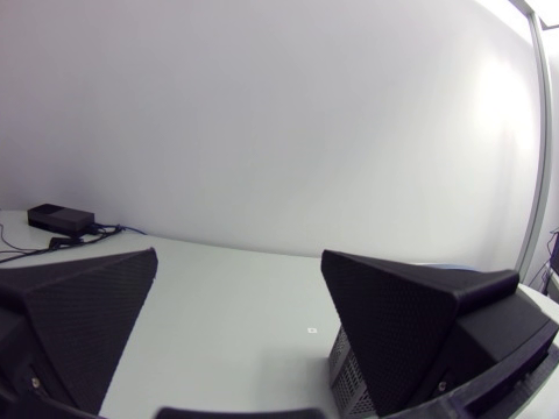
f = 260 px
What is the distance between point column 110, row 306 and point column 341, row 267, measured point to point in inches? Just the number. 3.1
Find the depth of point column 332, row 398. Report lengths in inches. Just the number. 12.4
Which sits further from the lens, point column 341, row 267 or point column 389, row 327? point column 341, row 267
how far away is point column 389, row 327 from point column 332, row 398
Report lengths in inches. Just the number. 14.1
